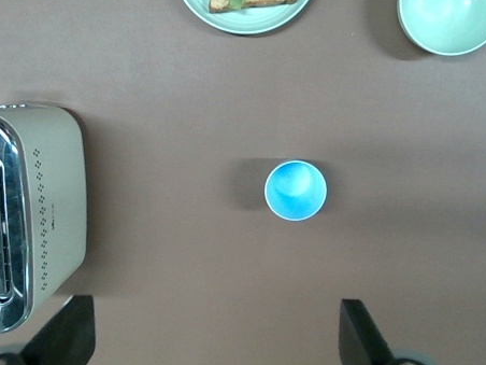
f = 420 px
Along the approach direction, how far must the gripper still advance to reach the toaster? I need it in inches. Leave out the unit.
10.6
how far is the blue cup at [295, 186] away from the gripper tips
I need it in inches. Leave out the unit.
17.4
Left of the end effector or right of it, where's the toaster?
left
In the camera on the hand, the toaster is how much up or down from the gripper center line? I need it in inches. Leave out the unit. Positive means up.
+1.6
